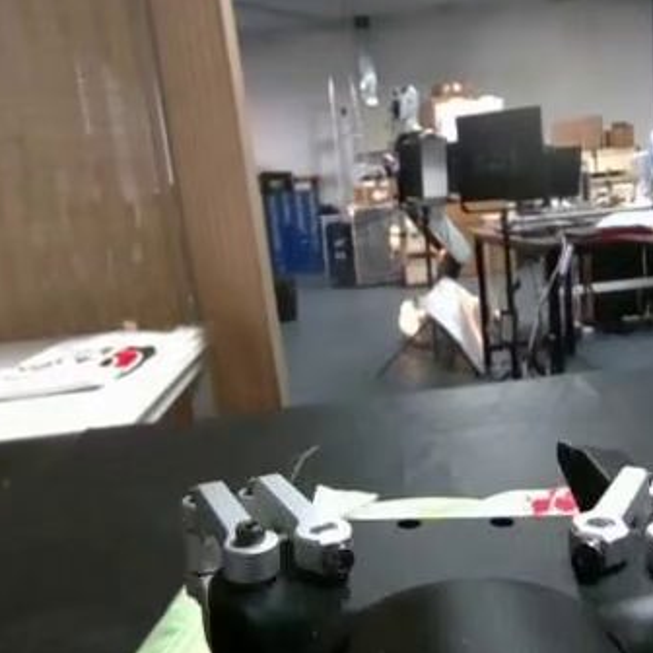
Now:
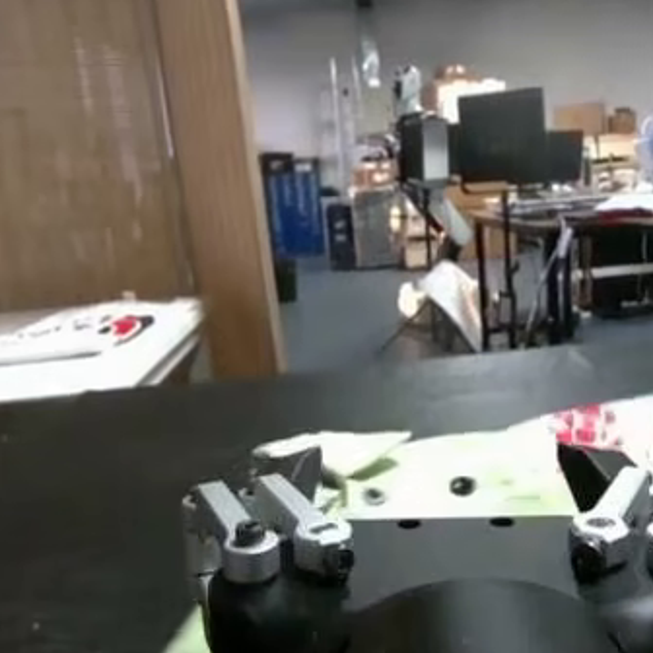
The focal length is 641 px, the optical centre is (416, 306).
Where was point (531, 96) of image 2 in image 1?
[529, 114]
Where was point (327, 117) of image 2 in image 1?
[326, 136]
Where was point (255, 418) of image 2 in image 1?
[257, 451]
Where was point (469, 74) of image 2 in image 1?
[466, 92]
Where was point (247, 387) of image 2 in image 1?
[251, 421]
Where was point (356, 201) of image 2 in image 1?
[356, 219]
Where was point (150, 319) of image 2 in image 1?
[152, 350]
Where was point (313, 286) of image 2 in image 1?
[314, 305]
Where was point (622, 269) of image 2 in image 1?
[623, 283]
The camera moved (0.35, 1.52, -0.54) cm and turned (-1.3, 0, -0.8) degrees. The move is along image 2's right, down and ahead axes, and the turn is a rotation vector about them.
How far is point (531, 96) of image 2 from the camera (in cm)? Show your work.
In image 1: (529, 114)
Lens distortion: small
Corrected for the turn = (529, 114) rotated by (1.3, 0, 0.8) degrees = (533, 100)
Shift in y = 100 - 96 = 4 px, too small to triangulate
Estimated depth ≈ 222.5 cm
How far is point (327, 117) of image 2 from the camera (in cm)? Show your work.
In image 1: (326, 136)
Lens distortion: small
Corrected for the turn = (326, 136) rotated by (1.3, 0, 0.8) degrees = (328, 119)
Shift in y = 119 - 117 = 2 px, too small to triangulate
Estimated depth ≈ 755.4 cm
